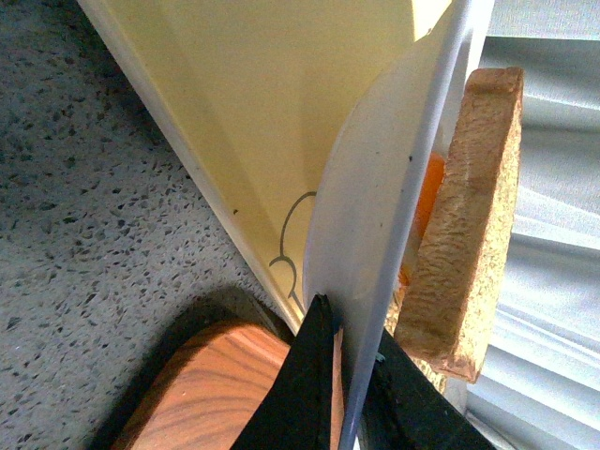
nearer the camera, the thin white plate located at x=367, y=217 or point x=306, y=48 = thin white plate located at x=367, y=217
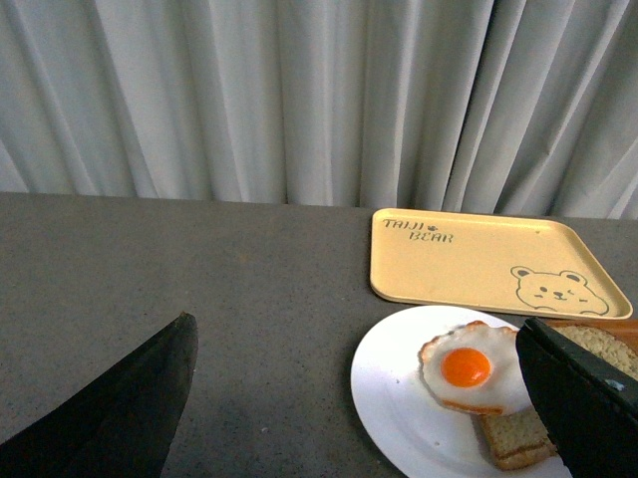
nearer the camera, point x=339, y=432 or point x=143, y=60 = point x=339, y=432
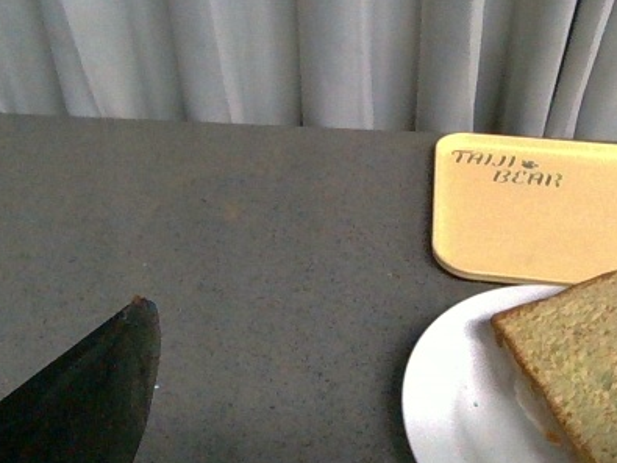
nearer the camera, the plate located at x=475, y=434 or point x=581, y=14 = plate located at x=475, y=434
